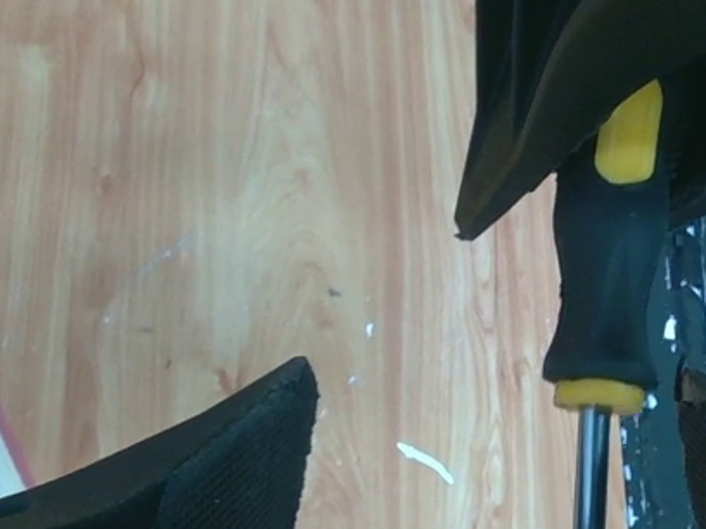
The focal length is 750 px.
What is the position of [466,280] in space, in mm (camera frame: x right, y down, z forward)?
(61, 9, 395)

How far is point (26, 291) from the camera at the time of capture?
1.182 feet

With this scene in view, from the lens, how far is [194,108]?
393mm

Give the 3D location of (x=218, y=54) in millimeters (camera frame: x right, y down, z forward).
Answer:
(-65, -107, 401)

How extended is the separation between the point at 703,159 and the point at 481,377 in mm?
259

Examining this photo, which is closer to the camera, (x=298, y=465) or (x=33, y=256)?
(x=298, y=465)

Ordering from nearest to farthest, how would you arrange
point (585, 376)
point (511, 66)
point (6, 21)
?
point (585, 376) → point (511, 66) → point (6, 21)

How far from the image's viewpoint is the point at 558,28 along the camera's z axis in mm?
135

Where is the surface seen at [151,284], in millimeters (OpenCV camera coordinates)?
(-91, 10, 369)

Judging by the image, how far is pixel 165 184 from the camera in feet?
1.251

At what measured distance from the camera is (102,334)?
14.19 inches

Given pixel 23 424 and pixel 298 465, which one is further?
pixel 23 424

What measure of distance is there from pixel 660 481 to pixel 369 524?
162 mm

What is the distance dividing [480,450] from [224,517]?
292 millimetres

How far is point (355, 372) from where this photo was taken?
0.374 meters

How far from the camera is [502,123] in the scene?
0.155 metres

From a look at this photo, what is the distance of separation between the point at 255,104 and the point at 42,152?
10.0 cm

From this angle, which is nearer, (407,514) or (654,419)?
(407,514)

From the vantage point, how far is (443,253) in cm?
39.6

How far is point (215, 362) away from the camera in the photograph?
36.6 cm

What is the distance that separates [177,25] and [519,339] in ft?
0.782

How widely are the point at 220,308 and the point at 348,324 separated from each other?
6.1cm

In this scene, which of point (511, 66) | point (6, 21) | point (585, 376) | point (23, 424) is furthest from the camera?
point (6, 21)
